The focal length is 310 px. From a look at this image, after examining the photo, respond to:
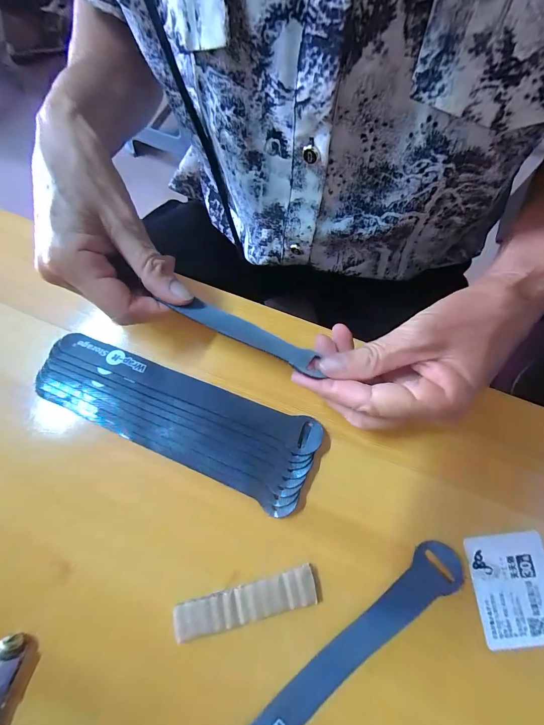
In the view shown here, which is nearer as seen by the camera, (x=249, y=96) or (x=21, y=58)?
(x=249, y=96)

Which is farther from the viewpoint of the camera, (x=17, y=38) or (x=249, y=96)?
(x=17, y=38)

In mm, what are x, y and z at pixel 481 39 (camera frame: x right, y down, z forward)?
(92, -142, 137)

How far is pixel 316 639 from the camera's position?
188 millimetres

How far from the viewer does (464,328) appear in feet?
0.54

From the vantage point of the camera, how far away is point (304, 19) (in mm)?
149

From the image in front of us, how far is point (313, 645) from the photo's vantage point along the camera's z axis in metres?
0.19

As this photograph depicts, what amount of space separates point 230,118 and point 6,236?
27.3cm

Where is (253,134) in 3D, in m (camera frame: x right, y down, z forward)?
(-0.013, -0.151, 0.207)

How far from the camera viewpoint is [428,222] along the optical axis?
233 millimetres

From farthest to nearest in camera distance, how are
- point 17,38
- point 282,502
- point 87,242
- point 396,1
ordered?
point 17,38, point 282,502, point 87,242, point 396,1

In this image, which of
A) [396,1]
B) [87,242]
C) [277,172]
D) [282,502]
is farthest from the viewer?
[277,172]

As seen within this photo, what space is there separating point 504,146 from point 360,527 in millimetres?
242

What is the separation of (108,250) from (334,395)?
160mm

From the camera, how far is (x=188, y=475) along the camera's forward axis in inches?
8.75

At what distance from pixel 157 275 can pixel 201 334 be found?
0.197 feet

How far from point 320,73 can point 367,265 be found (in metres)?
0.15

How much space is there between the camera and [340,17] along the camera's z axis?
140 mm

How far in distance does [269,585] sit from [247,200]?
0.27 metres

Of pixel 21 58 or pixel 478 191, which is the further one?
pixel 21 58

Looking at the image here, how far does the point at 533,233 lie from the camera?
200 millimetres

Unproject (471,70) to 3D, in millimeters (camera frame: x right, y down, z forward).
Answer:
(92, -135, 145)

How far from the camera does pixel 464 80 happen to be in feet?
0.48
